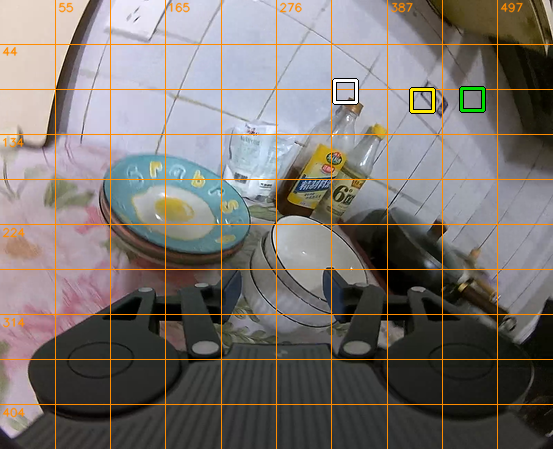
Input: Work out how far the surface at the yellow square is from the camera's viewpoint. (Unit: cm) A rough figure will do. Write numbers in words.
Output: fifty-two centimetres
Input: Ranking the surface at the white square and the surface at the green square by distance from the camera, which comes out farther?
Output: the surface at the green square
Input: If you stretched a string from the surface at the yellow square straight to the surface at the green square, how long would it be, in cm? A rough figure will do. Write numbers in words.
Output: twenty-four centimetres
